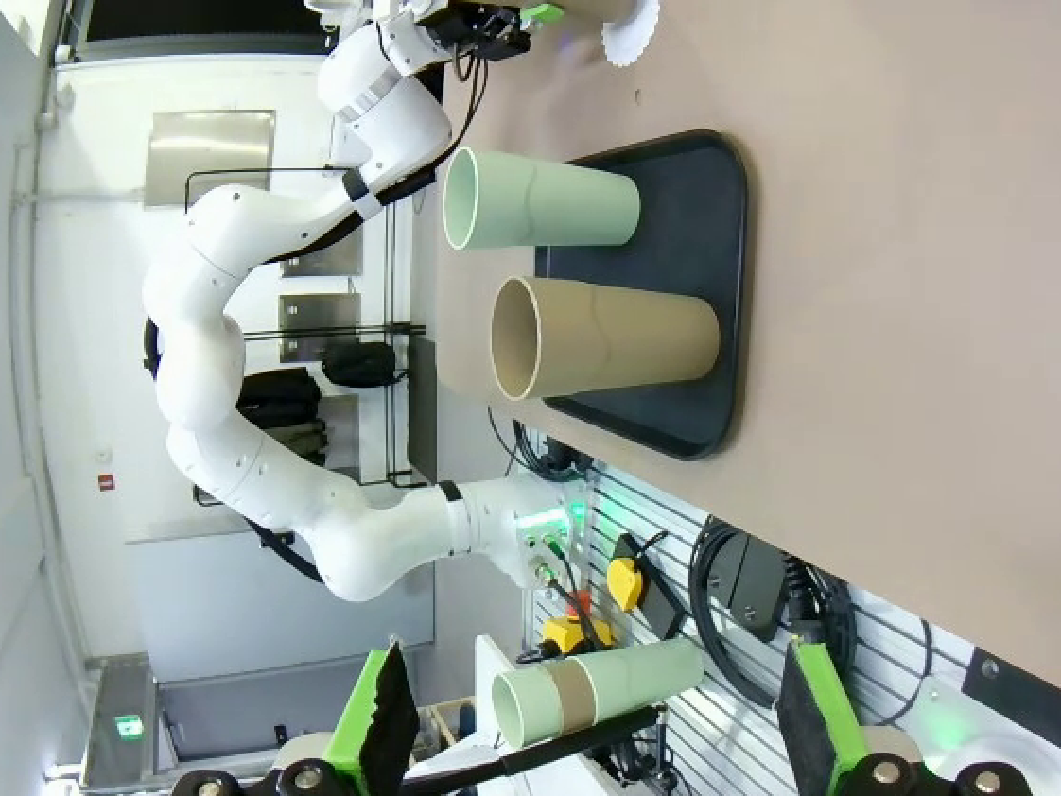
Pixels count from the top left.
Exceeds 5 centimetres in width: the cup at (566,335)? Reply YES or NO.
YES
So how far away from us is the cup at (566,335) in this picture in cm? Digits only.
42.9
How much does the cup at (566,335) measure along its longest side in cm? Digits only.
17.2
